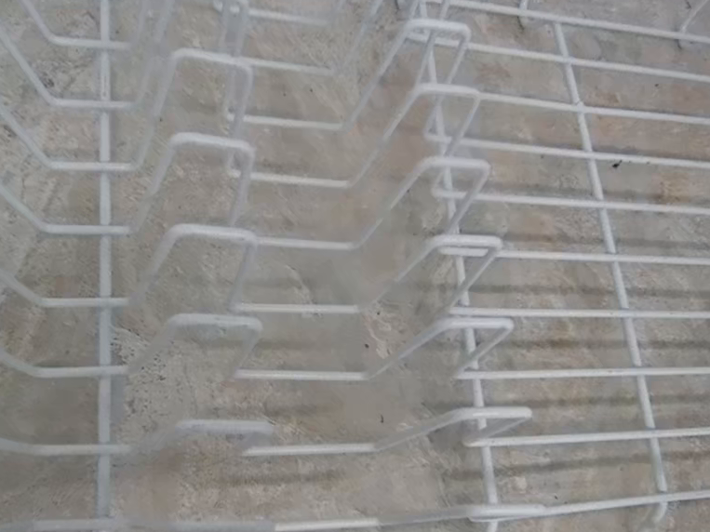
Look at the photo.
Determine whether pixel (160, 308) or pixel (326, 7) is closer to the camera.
pixel (160, 308)

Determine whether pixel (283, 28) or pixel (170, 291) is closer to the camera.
pixel (170, 291)

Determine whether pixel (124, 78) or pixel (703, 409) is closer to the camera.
pixel (124, 78)

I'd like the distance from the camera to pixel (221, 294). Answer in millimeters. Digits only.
256

